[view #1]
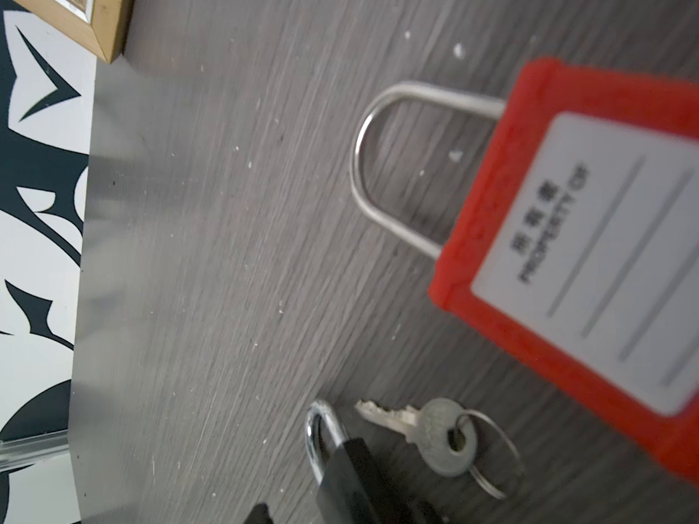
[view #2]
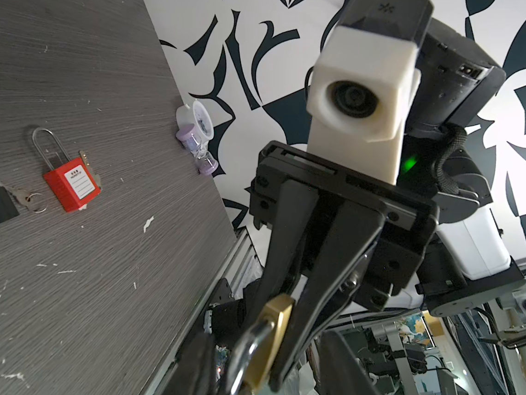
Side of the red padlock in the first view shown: right.
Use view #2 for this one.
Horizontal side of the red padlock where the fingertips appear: right
